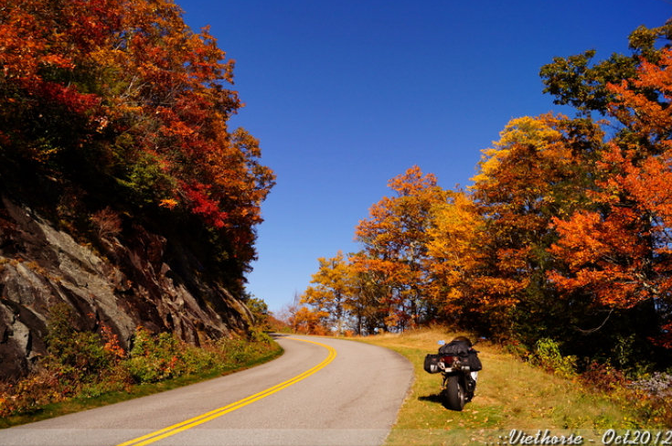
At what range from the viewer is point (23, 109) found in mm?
11566

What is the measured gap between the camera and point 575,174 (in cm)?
1868

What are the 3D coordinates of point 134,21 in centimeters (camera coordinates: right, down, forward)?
(-864, -865, 1625)

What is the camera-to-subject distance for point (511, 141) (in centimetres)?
2478

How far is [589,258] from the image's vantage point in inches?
577

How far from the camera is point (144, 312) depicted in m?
13.0

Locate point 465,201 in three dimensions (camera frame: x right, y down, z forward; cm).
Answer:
(885, -146, 2587)

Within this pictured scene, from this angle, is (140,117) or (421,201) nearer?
(140,117)

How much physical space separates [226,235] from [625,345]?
22576mm

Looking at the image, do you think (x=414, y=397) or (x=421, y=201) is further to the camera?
(x=421, y=201)

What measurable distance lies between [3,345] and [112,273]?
513 cm

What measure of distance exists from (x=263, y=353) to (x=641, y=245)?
1720 cm

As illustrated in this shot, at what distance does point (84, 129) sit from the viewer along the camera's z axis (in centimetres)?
1375

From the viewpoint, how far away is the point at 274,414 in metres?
7.74

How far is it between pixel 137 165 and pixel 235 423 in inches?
478

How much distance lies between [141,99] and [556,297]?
2226 cm

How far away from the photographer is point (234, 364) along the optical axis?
51.4ft

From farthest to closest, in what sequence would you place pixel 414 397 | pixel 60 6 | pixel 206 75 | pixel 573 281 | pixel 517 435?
pixel 206 75
pixel 573 281
pixel 60 6
pixel 414 397
pixel 517 435

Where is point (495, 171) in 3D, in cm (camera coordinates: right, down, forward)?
(938, -304, 2239)

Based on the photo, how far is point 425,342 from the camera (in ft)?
83.2

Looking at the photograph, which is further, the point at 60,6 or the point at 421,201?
the point at 421,201

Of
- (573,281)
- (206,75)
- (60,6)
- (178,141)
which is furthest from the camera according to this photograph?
(206,75)

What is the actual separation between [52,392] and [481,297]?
22094 mm
